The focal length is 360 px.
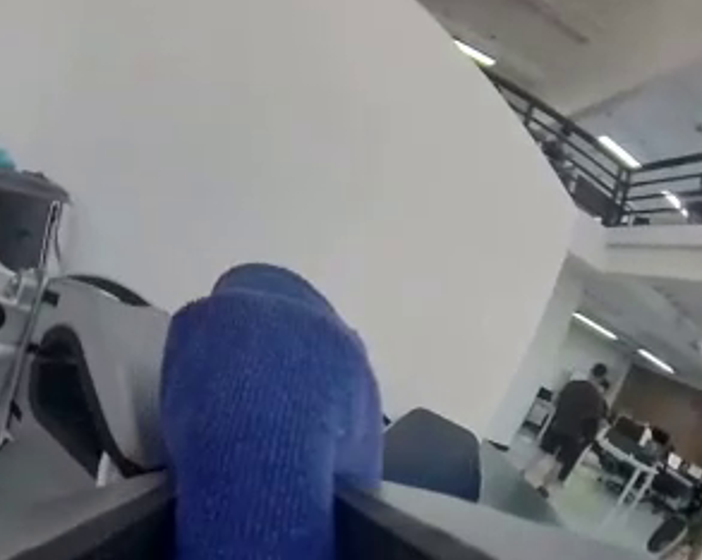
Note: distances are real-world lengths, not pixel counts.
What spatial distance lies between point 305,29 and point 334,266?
46.18 inches

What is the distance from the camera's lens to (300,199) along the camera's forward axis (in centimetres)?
166.2

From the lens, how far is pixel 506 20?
5.263 meters

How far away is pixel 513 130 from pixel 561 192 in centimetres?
44.2

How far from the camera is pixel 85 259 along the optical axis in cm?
143.5

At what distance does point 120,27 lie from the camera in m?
1.348

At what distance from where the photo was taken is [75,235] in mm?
1410

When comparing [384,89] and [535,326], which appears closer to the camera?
[384,89]

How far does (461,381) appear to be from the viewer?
1947 mm

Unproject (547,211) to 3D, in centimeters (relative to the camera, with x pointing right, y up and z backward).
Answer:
(108.8, 37.2, -196.2)

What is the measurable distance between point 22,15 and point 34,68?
0.377 meters

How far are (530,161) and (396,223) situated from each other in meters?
0.852

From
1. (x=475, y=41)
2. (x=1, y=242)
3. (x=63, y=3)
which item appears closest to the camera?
(x=1, y=242)

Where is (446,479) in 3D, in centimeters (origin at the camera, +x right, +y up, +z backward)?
(37.9, -72.3, -125.3)

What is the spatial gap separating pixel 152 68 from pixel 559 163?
14.194 ft

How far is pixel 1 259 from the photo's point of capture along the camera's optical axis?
87.2 cm

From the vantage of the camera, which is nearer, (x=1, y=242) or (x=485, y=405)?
(x=1, y=242)

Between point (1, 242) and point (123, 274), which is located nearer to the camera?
point (1, 242)

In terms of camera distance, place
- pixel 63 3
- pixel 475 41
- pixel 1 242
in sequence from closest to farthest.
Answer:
pixel 1 242 → pixel 63 3 → pixel 475 41

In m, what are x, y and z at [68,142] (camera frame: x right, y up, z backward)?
(-1.336, 0.709, -1.356)

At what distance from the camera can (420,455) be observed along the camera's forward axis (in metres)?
1.292

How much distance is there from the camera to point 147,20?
137.7 centimetres

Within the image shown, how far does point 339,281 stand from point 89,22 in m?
1.854
